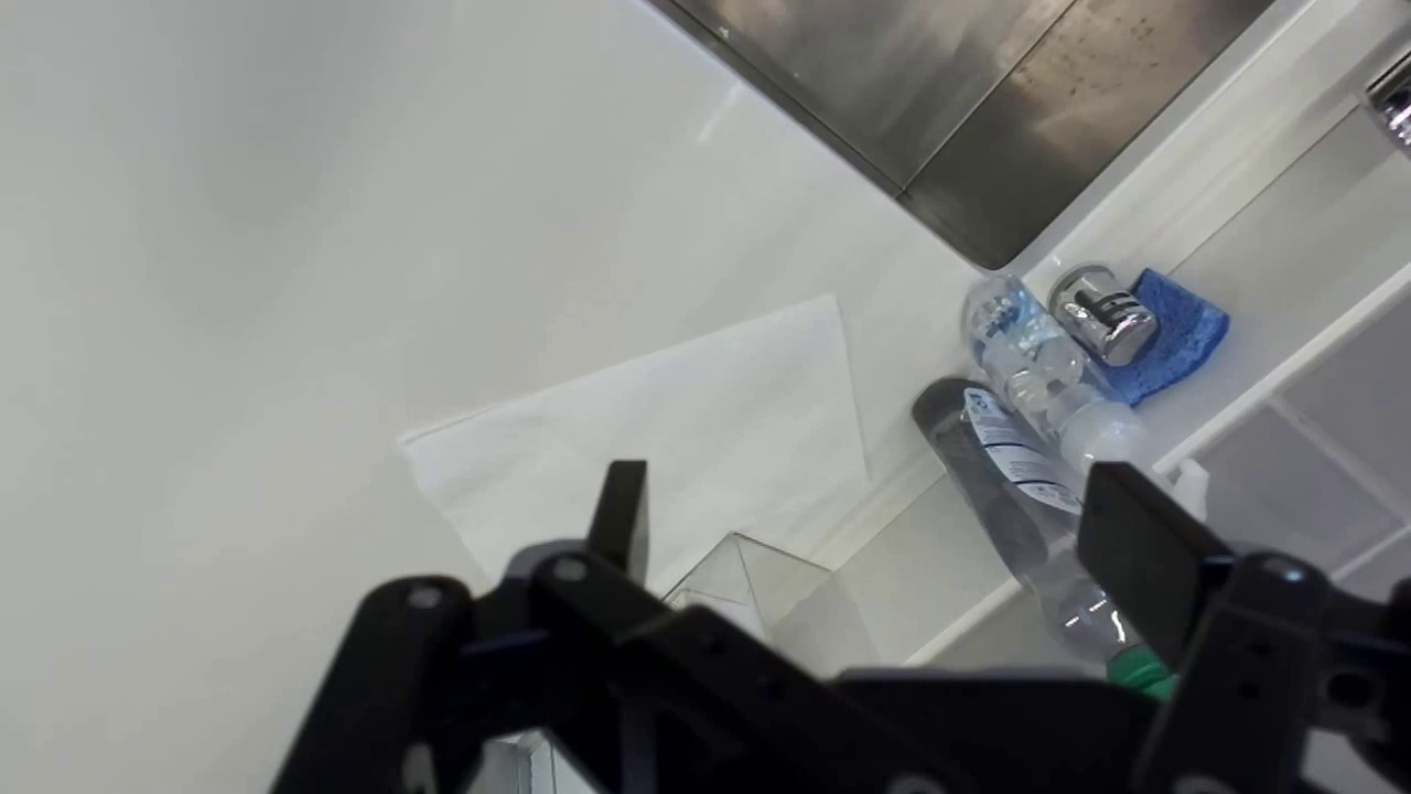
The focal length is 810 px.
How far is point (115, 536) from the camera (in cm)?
47.9
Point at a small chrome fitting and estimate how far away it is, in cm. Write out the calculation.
Pixel: (1102, 314)
Edge pixels: (1063, 276), (1140, 351)
Size in pixels = sqrt((1140 - 1063)^2 + (351 - 276)^2) = 107 px
True size ≈ 6.6 cm
Depth = focal length * true size / size in pixels = 810 * 6.6 / 107 = 50.0 cm
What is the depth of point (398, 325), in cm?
43.4
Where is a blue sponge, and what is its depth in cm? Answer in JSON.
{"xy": [1191, 324], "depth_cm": 49.0}
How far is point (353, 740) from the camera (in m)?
0.08
